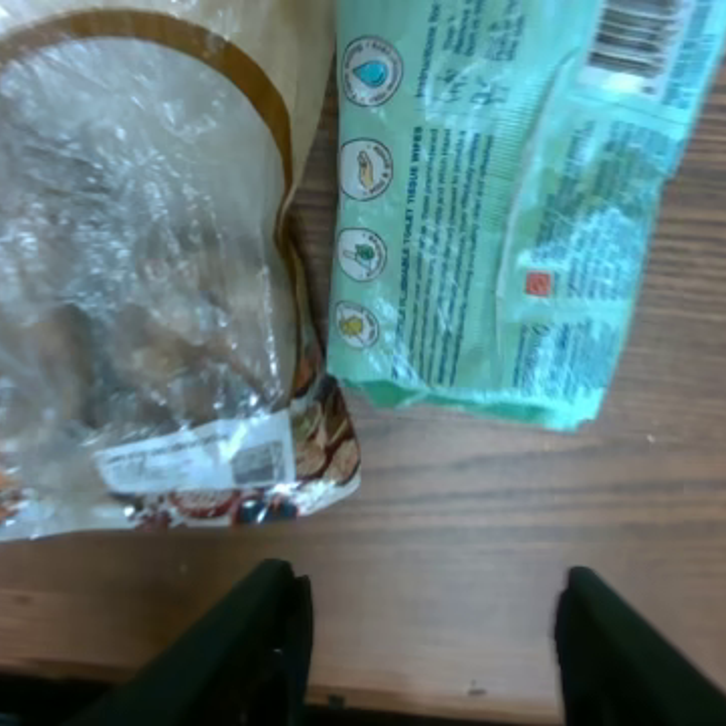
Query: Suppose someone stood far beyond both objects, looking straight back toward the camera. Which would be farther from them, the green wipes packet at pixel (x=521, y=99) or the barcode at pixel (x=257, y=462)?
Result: the green wipes packet
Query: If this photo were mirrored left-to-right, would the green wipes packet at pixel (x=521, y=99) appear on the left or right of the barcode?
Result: left
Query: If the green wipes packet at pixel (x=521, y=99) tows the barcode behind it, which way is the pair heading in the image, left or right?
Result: right
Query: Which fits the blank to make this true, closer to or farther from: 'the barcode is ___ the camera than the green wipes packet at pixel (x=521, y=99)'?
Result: farther from
